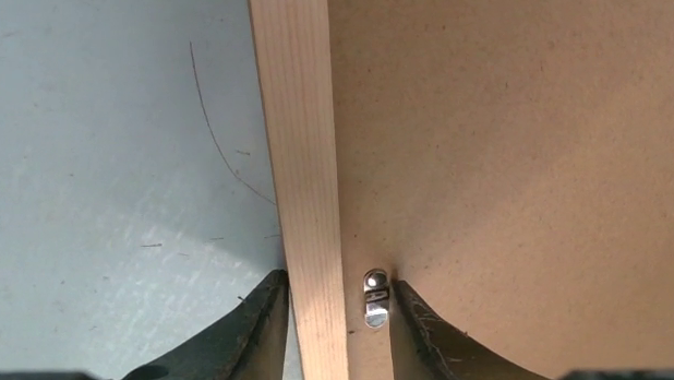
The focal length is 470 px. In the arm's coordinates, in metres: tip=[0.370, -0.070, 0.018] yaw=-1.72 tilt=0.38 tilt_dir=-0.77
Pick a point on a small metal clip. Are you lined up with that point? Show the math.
Small metal clip: at (375, 283)
Where the gripper would land: (343, 289)
Error right in the image ~ 0.010 m
Error up in the image ~ 0.002 m
Image right, in the arm's axes = (cos(yaw), sin(yaw)) = (cos(-1.72), sin(-1.72)) = (-0.149, -0.989)
Image up, in the arm's axes = (-sin(yaw), cos(yaw)) = (0.989, -0.149)
Move = error right * image right + error up * image up = 0.010 * (-0.149, -0.989) + 0.002 * (0.989, -0.149) = (0.000, -0.010) m
New position = tip + move = (0.370, -0.070) + (0.000, -0.010) = (0.370, -0.080) m
Length of the move = sqrt(0.000**2 + (-0.010)**2) = 0.010 m
Lined up (within 0.02 m)? 0.010 < 0.02, so yes
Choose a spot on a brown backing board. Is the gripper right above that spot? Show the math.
Brown backing board: at (572, 105)
Where the gripper would land: (343, 289)
Error right in the image ~ 0.063 m
Error up in the image ~ 0.056 m
Image right, in the arm's axes = (cos(yaw), sin(yaw)) = (cos(-1.72), sin(-1.72)) = (-0.149, -0.989)
Image up, in the arm's axes = (-sin(yaw), cos(yaw)) = (0.989, -0.149)
Move = error right * image right + error up * image up = 0.063 * (-0.149, -0.989) + 0.056 * (0.989, -0.149) = (0.046, -0.071) m
New position = tip + move = (0.370, -0.070) + (0.046, -0.071) = (0.416, -0.141) m
Length of the move = sqrt(0.046**2 + (-0.071)**2) = 0.085 m
Lined up (within 0.02 m)? 0.085 >= 0.02, so no
